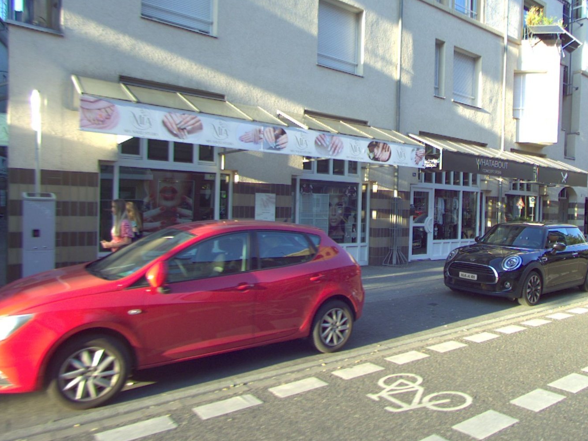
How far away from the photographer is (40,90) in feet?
24.9

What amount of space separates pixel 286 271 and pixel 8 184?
205 inches

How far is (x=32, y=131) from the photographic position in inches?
296

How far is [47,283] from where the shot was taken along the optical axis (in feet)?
13.0

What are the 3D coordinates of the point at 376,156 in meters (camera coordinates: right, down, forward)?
(1.86, -1.40, 9.77)

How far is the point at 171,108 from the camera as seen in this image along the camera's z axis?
8.94 m

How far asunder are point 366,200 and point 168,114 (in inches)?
239

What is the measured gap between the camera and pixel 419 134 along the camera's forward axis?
1167 cm

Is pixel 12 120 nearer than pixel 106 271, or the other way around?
pixel 106 271

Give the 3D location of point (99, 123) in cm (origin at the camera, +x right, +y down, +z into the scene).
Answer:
(-291, -142, 686)

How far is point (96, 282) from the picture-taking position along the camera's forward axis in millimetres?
3813

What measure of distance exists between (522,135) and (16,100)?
15.1 meters

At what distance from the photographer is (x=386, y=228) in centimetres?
1180

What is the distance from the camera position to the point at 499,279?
736 centimetres

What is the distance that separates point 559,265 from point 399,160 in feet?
13.3

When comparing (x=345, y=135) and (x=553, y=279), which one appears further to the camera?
(x=345, y=135)

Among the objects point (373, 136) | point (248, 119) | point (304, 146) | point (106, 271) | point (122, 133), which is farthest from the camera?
point (373, 136)

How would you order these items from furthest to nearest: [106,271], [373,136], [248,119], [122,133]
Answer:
[373,136] → [248,119] → [122,133] → [106,271]

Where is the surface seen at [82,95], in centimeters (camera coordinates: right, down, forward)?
(-308, -178, 672)

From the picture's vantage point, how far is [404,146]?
33.7 ft

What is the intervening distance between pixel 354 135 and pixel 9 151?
6215 mm

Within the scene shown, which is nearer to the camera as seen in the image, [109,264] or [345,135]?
[109,264]

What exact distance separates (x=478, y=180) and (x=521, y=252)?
7.54 meters
